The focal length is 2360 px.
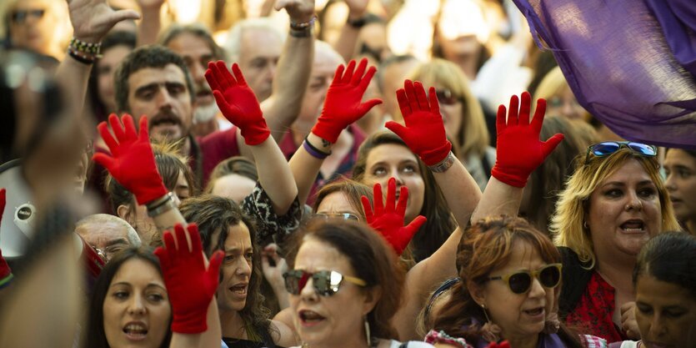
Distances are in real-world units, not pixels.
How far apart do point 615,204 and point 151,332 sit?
230cm

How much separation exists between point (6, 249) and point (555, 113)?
649 centimetres

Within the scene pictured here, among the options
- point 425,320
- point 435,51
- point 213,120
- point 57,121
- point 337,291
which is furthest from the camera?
point 435,51

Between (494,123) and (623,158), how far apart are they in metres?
5.41

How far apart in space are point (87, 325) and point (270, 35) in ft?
21.3

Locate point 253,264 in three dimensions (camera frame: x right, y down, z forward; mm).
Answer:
(-351, 336, 8781)

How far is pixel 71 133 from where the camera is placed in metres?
5.24

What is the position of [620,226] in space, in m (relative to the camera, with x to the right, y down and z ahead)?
(1.06, 0.20, 9.17)

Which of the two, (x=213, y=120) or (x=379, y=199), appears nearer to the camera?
(x=379, y=199)

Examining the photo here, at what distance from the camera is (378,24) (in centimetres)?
1867

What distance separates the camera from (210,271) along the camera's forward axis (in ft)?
22.8

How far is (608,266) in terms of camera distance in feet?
30.0

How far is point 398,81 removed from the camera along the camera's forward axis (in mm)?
15680

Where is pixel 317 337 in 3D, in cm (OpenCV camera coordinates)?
(-9, 48, 688)

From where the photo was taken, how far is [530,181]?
10.6m

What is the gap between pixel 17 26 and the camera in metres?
14.4

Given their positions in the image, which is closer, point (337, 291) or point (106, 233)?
point (337, 291)

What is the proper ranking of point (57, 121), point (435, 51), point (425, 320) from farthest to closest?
1. point (435, 51)
2. point (425, 320)
3. point (57, 121)

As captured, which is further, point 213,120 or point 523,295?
point 213,120

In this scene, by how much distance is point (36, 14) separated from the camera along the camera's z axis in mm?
14578

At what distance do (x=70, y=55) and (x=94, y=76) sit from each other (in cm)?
378

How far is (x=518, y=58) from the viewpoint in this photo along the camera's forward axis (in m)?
16.5

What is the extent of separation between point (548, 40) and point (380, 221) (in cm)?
90
